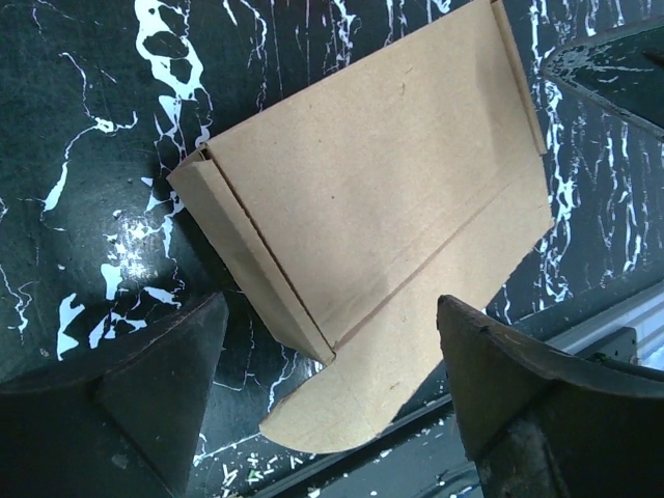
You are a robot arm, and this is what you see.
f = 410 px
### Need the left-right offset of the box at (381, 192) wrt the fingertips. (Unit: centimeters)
2.1 cm to the right

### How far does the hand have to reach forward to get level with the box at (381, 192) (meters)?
0.047 m

